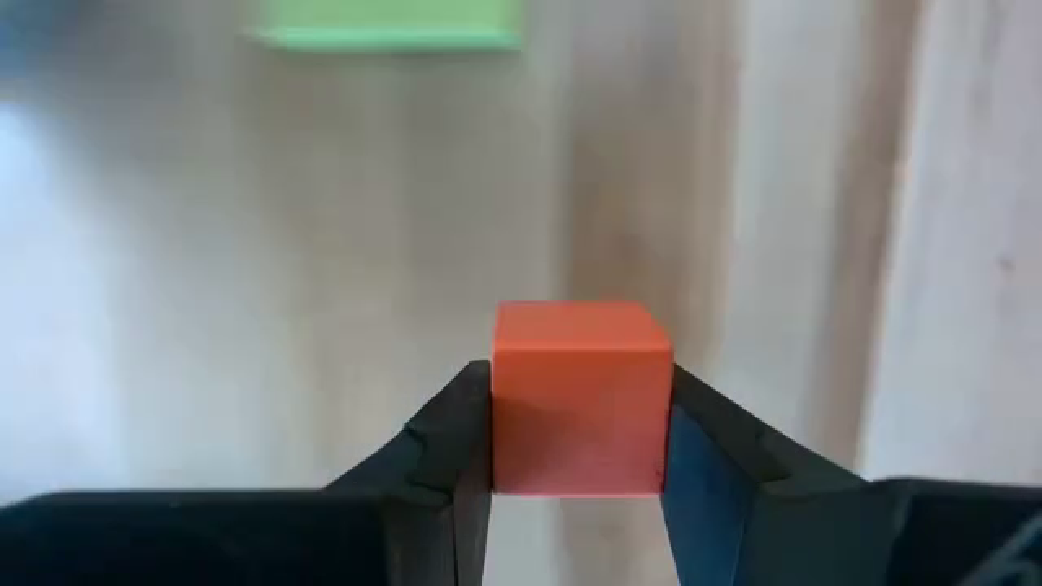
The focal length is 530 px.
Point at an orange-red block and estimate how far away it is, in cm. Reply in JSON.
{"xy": [580, 350], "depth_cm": 8.9}
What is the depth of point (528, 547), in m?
0.162
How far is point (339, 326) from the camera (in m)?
0.153
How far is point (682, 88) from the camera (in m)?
0.137
